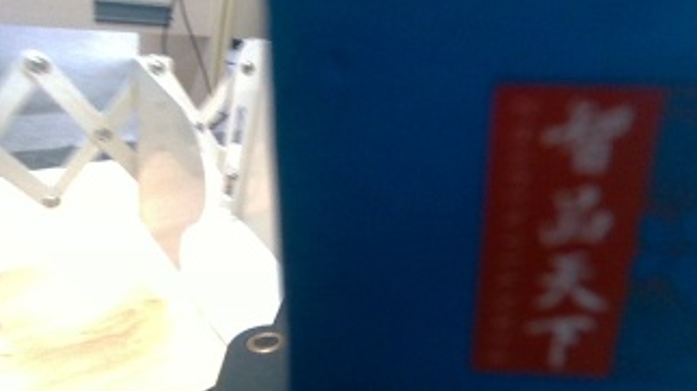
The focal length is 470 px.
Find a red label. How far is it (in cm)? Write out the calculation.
Location: (577, 212)
Edge pixels: (486, 222), (634, 235)
Size in the image = √((634 - 486)² + (235 - 222)²) = 149 px
True size ≈ 1.4 cm
Distance from the camera = focal length × true size / size in the image = 470 × 1.4 / 149 = 4.4 cm
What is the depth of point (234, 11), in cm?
158.4
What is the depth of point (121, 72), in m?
1.828
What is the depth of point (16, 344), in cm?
28.9
